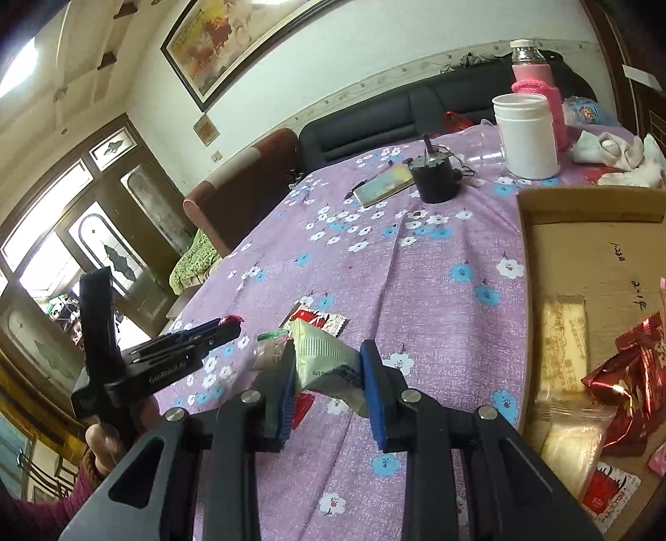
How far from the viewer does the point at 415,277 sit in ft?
0.779

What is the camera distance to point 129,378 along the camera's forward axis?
12.6cm

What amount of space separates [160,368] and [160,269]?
3.388 metres

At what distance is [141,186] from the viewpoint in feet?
8.147

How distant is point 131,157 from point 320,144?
274.0 cm

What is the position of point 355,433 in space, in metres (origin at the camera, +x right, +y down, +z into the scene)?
(0.018, 0.110, 0.160)

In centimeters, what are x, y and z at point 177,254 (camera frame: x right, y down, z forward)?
(-206.0, -33.7, 298.0)

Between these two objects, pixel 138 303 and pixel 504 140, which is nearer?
pixel 504 140

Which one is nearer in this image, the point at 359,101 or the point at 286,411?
the point at 286,411

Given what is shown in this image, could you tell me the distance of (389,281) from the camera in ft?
0.822

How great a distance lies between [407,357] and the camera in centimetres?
18.6

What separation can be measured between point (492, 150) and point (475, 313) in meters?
0.325

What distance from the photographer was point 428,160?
292 mm

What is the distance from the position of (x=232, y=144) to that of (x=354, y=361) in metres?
2.585

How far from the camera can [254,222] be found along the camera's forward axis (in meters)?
1.525

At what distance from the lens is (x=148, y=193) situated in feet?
8.458

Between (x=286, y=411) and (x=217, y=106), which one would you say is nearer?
(x=286, y=411)

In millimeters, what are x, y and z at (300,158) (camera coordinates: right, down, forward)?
(-214, -853, 1650)

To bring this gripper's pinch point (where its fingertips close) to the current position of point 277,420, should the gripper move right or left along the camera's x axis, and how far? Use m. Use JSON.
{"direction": "left", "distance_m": 0.018}

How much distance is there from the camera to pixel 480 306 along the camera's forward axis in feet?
0.581

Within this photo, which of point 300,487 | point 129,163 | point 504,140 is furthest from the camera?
point 129,163

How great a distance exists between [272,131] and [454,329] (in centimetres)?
217.1

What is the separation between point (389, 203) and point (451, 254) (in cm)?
17.4

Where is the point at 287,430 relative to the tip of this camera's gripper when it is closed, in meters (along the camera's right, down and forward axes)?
(-0.016, 0.014, -0.055)

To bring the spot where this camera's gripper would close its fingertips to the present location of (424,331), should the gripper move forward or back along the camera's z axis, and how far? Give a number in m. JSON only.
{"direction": "forward", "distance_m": 0.065}

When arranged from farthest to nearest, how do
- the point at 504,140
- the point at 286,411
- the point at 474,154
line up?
the point at 474,154
the point at 504,140
the point at 286,411

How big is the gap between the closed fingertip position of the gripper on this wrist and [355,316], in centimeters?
11.7
